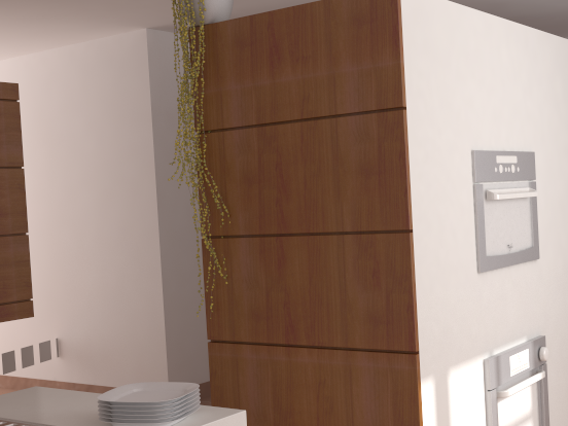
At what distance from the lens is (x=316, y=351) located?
10.5ft

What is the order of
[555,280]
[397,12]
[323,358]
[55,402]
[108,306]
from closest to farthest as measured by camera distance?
[55,402]
[397,12]
[323,358]
[555,280]
[108,306]

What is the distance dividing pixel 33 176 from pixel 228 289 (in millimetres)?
3692

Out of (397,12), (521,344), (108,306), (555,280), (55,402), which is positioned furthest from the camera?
(108,306)

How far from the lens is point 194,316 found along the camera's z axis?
6.24 meters

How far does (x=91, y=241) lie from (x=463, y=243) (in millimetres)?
3659

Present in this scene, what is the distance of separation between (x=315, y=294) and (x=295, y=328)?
154 mm

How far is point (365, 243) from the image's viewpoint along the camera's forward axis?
10.1 feet

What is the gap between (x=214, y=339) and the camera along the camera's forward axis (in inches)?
137

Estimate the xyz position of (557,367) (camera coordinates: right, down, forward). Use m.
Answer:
(1.21, 0.69, 4.04)

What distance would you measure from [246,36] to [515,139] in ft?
3.94

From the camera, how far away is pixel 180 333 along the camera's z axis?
611 cm

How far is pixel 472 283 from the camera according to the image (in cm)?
336

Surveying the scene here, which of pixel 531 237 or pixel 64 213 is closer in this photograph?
pixel 531 237

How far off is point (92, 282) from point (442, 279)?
12.3 feet

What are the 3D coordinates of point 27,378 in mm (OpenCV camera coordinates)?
(-1938, 1247, 6833)

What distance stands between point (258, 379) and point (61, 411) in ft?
3.57

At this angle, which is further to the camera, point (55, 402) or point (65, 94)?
point (65, 94)

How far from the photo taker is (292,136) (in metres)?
3.23

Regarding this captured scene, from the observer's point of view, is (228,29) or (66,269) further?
(66,269)

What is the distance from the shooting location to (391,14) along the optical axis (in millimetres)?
2984

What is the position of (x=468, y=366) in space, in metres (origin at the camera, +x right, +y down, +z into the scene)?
(0.67, 0.56, 3.30)

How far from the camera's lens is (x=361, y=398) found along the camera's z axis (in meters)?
3.11
